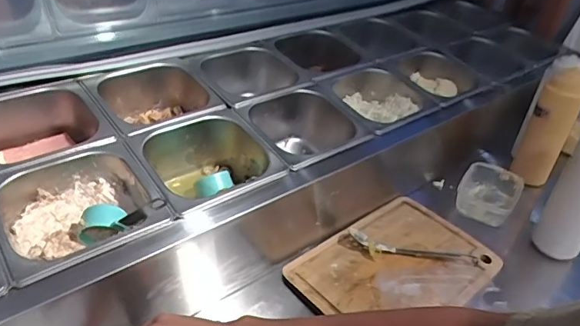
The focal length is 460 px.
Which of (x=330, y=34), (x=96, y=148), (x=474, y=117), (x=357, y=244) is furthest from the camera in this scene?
(x=330, y=34)

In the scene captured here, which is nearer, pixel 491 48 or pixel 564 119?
pixel 564 119

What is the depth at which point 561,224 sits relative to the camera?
0.73 meters

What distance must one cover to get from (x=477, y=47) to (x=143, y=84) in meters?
0.83

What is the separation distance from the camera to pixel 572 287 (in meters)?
0.92

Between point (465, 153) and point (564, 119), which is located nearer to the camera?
point (564, 119)

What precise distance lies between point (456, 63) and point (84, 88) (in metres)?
0.74

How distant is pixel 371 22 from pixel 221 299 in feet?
2.58

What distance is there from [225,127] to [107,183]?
0.19m

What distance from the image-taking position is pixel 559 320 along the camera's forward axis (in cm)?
30.4

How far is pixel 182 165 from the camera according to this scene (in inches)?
27.80

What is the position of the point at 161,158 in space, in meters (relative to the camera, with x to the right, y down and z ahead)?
(-0.189, -0.006, 0.674)

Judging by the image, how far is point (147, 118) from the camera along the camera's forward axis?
2.566ft

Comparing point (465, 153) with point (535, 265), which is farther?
point (465, 153)

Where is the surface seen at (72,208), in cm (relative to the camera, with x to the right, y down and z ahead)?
(-27.6, 5.8, 58.0)

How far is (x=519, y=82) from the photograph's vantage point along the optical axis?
38.76 inches

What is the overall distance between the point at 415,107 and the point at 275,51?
277 mm

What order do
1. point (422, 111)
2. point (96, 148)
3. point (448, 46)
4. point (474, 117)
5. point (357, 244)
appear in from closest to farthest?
point (96, 148), point (357, 244), point (422, 111), point (474, 117), point (448, 46)

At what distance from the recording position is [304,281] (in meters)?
0.66

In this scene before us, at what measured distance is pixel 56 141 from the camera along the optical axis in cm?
69.2

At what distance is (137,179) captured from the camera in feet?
1.90

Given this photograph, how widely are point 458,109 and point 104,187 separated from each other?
63.0cm

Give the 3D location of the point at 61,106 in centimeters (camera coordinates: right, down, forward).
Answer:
(-34.2, -8.5, 68.0)
